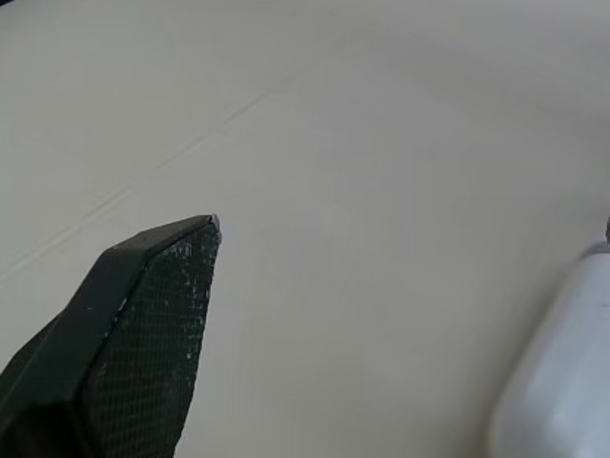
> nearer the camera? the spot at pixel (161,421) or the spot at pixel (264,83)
the spot at pixel (161,421)
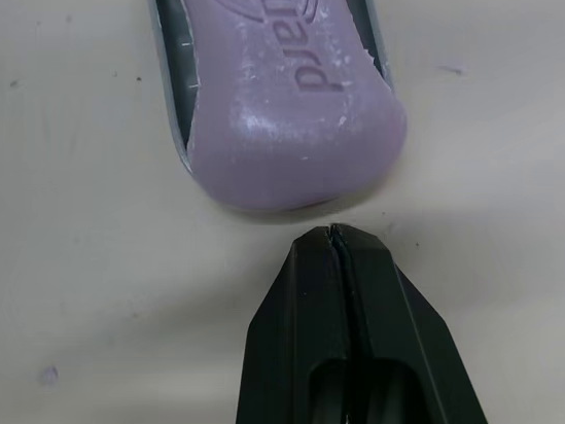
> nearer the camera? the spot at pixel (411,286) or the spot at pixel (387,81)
the spot at pixel (411,286)
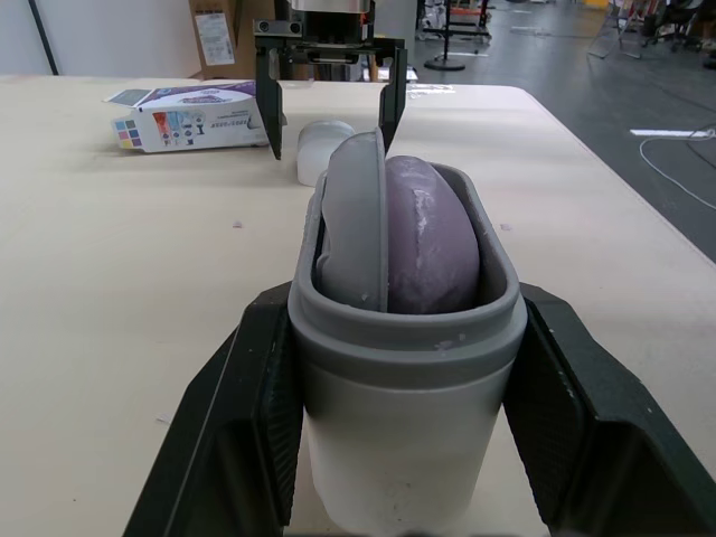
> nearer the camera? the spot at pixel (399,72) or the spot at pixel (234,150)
the spot at pixel (399,72)
